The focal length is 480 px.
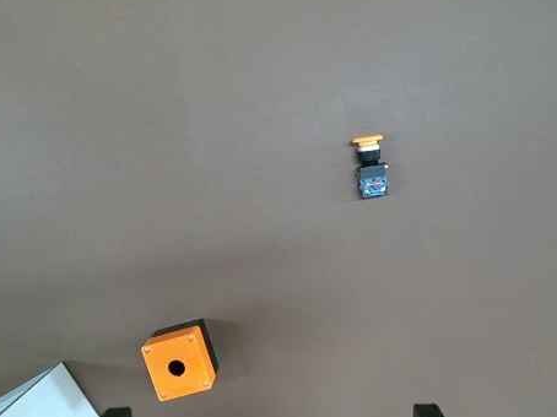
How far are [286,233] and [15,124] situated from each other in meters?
0.380

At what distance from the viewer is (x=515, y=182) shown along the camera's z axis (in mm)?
622

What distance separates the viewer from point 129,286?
0.655m

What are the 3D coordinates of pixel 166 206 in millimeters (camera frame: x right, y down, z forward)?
(-149, -2, 643)

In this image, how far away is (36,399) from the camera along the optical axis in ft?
1.882

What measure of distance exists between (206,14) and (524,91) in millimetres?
420

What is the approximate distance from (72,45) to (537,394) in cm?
79.5

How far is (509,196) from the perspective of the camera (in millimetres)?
624

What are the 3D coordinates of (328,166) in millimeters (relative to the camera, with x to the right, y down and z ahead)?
(66, -55, 631)

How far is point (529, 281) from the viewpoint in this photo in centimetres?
63.4

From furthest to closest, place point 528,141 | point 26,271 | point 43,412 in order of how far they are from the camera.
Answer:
1. point 26,271
2. point 528,141
3. point 43,412

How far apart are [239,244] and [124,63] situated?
275mm

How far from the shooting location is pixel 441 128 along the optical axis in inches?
24.40

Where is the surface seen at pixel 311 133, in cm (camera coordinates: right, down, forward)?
(4.3, -9.8, 62.7)

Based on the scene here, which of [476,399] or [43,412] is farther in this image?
[476,399]

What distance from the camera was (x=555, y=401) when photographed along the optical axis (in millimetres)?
650

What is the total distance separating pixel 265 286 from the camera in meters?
0.649

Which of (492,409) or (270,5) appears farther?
(492,409)

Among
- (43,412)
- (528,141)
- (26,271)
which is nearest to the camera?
(43,412)

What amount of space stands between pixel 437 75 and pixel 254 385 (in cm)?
49.0

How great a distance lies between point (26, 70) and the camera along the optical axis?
63.3 cm

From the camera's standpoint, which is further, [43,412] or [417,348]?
[417,348]

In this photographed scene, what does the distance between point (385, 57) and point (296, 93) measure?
4.87 inches
